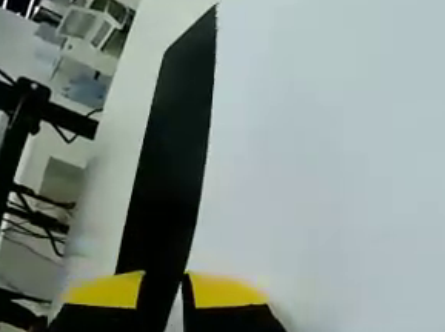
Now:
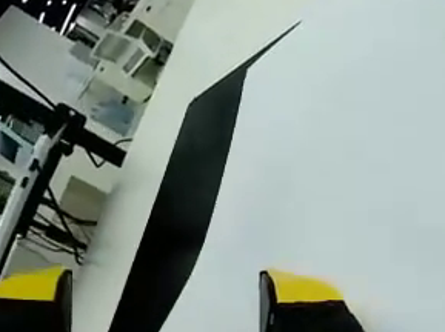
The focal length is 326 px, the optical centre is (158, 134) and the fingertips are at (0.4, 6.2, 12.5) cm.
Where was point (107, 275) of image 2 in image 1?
[93, 264]
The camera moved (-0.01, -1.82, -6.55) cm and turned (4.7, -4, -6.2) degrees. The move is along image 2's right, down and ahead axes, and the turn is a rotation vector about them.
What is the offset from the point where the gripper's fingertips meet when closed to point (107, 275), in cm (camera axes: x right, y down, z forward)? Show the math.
Match in image 1: (93, 264)
Lens distortion: too large to triangulate
Depth by eye: about 34.1 cm
Right of the camera: about -5.9 cm
Down from the camera: about 16.0 cm
From the fingertips = (right, down, depth) - fingertips = (-5.9, 16.0, 34.1) - (0.4, 6.2, 12.5) = (-6.3, 9.8, 21.6) cm
Between the fingers? no
